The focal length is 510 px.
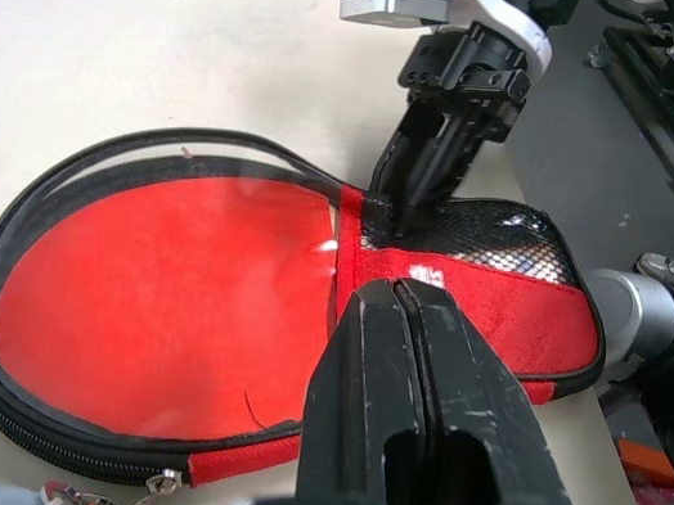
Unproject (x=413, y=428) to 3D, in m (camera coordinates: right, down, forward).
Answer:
(0.009, 0.021, 0.060)

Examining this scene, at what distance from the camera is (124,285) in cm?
23.0

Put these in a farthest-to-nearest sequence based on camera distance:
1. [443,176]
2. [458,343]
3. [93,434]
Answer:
[443,176]
[93,434]
[458,343]

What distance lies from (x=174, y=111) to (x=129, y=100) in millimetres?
34

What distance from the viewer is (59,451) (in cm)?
17.9

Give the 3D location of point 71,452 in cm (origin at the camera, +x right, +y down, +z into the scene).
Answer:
(-9.3, 7.0, 17.8)

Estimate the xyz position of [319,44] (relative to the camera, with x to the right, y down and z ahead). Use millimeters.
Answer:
(-14, -170, 414)

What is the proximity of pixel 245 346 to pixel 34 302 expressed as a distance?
0.300 ft

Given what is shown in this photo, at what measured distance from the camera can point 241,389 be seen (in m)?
0.200

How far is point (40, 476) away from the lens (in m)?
0.186

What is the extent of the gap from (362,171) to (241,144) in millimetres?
76

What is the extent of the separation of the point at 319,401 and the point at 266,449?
12.8 cm

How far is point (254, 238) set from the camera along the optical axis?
25.5 centimetres

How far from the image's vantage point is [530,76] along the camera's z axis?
0.240 meters

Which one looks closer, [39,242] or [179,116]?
[39,242]

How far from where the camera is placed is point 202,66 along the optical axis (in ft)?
1.251

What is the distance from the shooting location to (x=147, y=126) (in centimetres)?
33.0

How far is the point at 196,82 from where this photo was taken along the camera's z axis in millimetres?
366

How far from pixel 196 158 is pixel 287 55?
0.528 feet

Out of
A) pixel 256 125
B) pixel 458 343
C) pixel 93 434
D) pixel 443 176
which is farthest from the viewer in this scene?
pixel 256 125

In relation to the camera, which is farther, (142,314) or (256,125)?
(256,125)

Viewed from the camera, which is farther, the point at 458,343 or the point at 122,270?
the point at 122,270

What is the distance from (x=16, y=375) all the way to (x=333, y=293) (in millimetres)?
130
